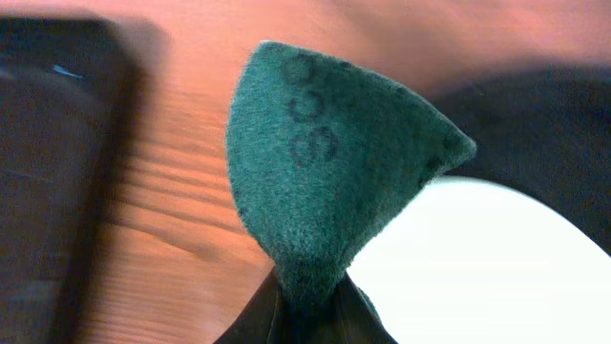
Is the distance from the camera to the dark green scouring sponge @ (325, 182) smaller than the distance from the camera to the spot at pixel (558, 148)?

Yes

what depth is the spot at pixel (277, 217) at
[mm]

74 mm from the camera.

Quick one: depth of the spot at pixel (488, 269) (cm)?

The camera is 17.8 cm from the spot at pixel (488, 269).

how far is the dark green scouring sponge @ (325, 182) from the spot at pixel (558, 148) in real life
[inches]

Around 7.6 in, point to point.

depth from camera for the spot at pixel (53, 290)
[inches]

Roughly 7.9 in from the viewpoint.

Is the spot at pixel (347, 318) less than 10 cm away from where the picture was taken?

Yes

